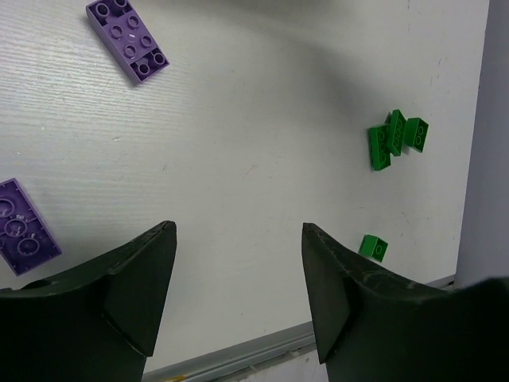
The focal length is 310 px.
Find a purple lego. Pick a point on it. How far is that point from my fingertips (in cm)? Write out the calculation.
Where the fingertips would meet: at (237, 229), depth: about 14.9 cm
Purple lego: at (117, 24), depth: about 23.9 cm
Forward = object depth - fingertip depth = 23.9 - 14.9 = 9.0 cm
Right of the fingertips: about -9.6 cm
Down from the fingertips: about -14.8 cm
Straight-line distance = sqrt(forward^2 + right^2 + down^2) = sqrt(9.0^2 + (-9.6)^2 + (-14.8)^2) = 19.8 cm
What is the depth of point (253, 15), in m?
0.33
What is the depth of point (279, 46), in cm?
34.8
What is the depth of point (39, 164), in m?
0.24
